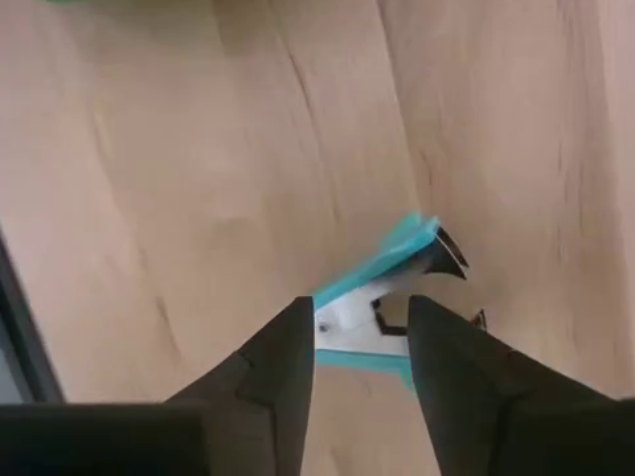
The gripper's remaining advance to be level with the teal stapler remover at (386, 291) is 1.3 centimeters.
